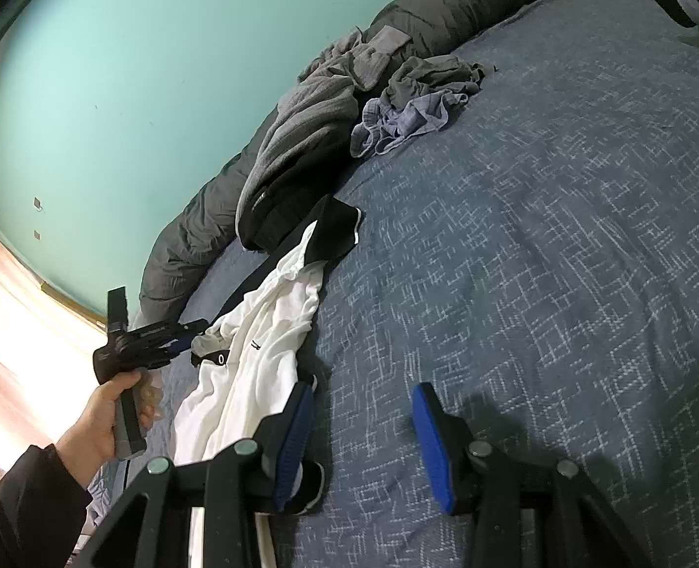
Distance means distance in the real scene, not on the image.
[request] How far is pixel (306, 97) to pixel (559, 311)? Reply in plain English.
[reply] About 53.8 cm.
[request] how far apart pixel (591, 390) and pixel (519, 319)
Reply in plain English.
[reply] 5.2 cm
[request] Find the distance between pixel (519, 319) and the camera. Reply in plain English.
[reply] Roughly 12.8 cm.
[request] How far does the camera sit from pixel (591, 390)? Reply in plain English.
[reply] About 8.3 cm from the camera.
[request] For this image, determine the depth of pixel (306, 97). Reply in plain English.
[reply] The depth is 47.6 cm.
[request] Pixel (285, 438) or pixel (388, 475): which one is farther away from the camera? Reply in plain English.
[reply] Pixel (388, 475) is the more distant one.
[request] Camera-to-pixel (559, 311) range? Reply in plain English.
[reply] It's about 11.2 cm away.
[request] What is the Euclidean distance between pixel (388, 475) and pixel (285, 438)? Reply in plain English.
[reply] Roughly 7.8 cm.
